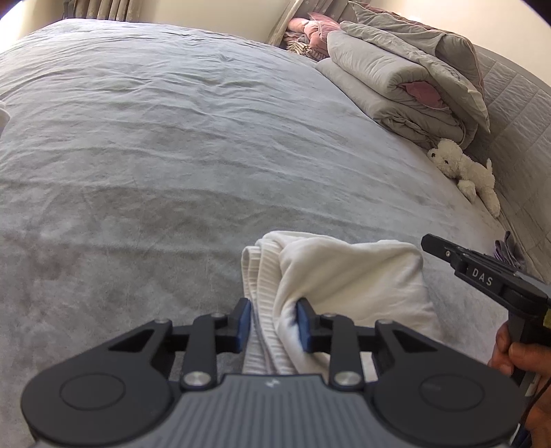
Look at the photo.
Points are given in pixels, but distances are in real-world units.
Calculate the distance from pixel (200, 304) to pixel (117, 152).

6.9 in

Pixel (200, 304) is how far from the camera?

6.3 in

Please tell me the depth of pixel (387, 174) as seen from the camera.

16.8 in

